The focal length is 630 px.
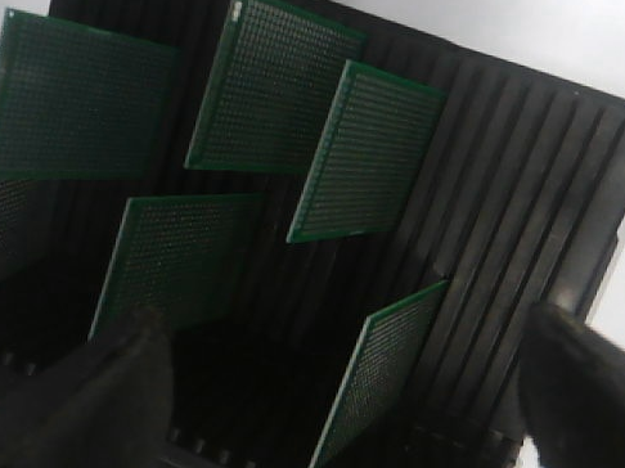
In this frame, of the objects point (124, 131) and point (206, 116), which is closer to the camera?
point (206, 116)

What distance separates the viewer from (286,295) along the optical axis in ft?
0.910

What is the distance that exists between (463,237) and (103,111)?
5.94 inches

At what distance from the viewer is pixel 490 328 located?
0.260m

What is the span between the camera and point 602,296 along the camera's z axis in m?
0.275

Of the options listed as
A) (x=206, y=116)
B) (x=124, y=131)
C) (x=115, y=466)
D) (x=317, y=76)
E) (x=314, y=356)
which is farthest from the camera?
(x=314, y=356)

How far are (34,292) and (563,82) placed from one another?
24.0 centimetres

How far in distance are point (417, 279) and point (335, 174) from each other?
8.1 centimetres

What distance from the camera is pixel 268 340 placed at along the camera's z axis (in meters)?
0.282

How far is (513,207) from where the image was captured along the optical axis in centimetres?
24.8

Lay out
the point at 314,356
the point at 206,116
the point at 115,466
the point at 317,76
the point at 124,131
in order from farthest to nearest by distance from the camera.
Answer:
the point at 314,356 > the point at 124,131 > the point at 317,76 > the point at 206,116 > the point at 115,466

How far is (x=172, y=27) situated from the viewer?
0.874 feet

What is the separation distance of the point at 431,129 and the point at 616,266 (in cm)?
10.5

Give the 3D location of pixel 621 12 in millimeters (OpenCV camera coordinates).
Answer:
(131, -94, 260)

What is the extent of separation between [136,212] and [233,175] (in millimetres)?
68

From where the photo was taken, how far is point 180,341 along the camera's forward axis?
272 millimetres

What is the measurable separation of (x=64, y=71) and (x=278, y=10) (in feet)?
0.268

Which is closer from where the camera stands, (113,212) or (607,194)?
(607,194)

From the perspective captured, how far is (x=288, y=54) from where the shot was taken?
8.55 inches

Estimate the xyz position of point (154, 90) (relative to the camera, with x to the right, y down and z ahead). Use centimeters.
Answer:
(-6.6, -6.0, 26.4)

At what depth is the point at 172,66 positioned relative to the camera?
0.268 meters

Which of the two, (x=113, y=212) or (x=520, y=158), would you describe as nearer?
(x=520, y=158)

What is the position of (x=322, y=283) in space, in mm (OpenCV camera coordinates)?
(4, 21, 273)
